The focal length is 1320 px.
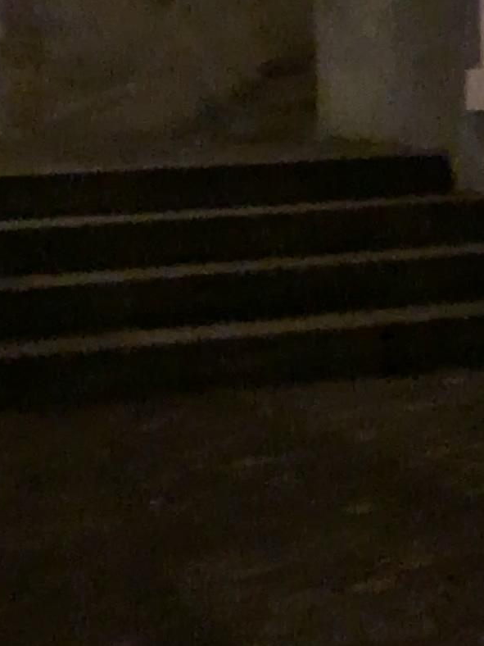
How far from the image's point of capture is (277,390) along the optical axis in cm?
359

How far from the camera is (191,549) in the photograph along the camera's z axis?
2.28 m

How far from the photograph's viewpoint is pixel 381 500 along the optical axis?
252 cm

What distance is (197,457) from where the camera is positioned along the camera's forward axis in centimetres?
292

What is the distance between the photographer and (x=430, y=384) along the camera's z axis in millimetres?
3607

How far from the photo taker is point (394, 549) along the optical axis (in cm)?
222
